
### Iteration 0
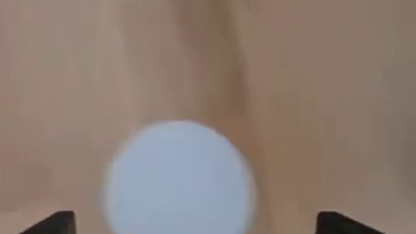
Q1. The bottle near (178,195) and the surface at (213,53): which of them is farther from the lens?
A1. surface at (213,53)


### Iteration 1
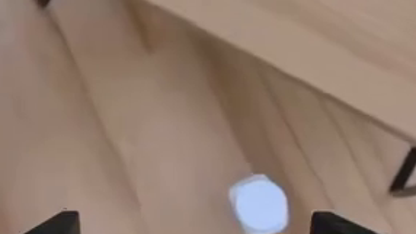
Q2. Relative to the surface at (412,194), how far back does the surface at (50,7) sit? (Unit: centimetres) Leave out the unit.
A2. 9.1

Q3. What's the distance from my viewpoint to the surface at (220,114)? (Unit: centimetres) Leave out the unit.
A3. 46.7


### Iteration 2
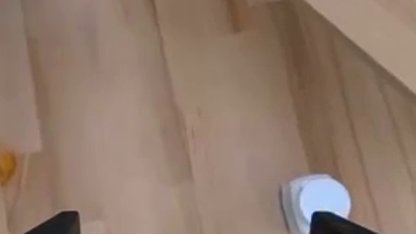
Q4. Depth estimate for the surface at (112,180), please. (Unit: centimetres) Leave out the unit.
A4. 44.8

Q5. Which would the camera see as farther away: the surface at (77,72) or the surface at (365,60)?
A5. surface at (77,72)

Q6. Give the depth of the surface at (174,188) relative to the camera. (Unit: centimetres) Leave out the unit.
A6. 44.9

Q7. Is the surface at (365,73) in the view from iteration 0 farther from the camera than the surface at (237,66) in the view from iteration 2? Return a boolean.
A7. False

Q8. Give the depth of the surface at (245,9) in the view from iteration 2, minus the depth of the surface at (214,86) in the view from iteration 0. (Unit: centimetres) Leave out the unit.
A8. 29.1

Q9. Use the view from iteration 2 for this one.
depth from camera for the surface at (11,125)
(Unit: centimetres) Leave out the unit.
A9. 45.7

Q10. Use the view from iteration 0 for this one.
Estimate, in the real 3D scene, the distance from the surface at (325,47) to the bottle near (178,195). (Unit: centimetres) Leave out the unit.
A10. 10.1

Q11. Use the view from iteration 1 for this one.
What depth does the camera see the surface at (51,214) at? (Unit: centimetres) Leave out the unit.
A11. 44.4

